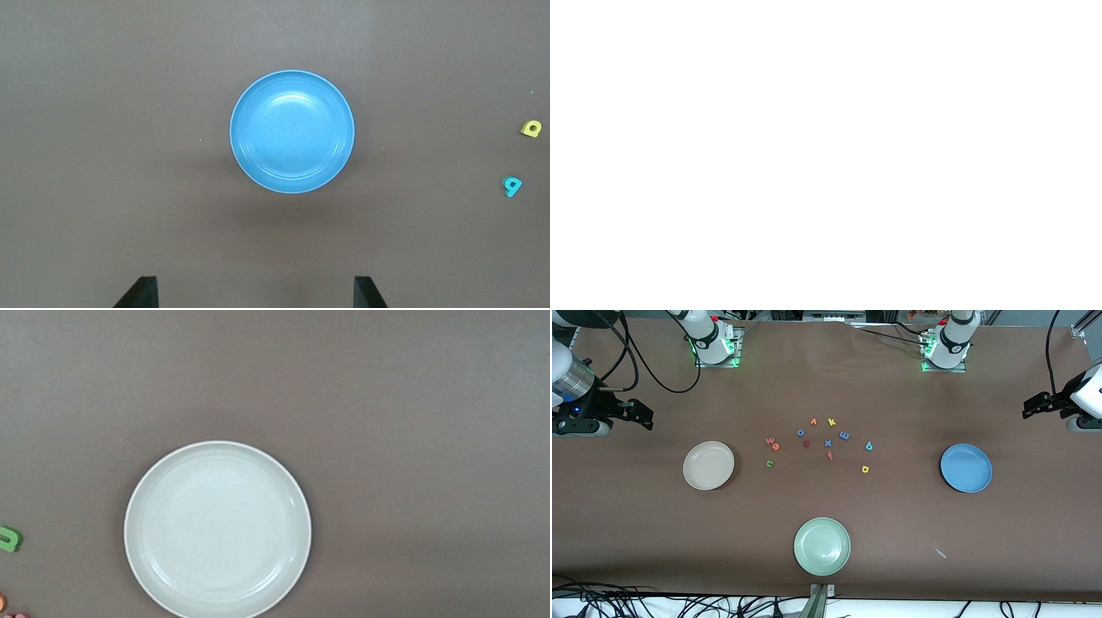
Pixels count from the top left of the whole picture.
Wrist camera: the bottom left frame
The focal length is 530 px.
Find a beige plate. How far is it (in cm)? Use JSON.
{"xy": [216, 531], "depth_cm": 58.1}
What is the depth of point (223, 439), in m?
0.573
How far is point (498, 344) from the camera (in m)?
0.574
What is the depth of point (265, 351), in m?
0.564
